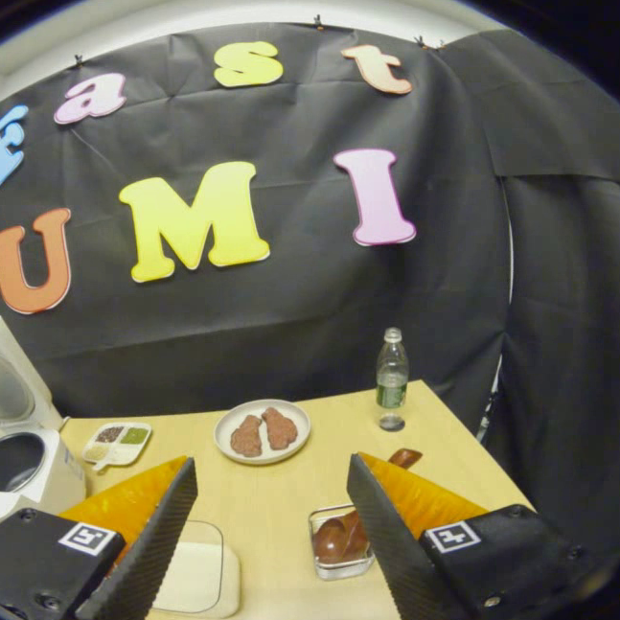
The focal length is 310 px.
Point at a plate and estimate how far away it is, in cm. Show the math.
Pixel: (251, 408)
Edges: (214, 440), (310, 424)
Size in pixels = √((310 − 214)² + (440 − 424)²) = 97 px
Real size ≈ 21.0 cm
Distance = focal length × real size ÷ size in pixels = 310 × 21.0 ÷ 97 = 67.1 cm
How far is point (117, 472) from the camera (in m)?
0.548
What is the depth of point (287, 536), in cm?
38.1
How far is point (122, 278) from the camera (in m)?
0.739
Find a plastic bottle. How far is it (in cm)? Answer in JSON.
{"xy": [392, 360], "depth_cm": 54.5}
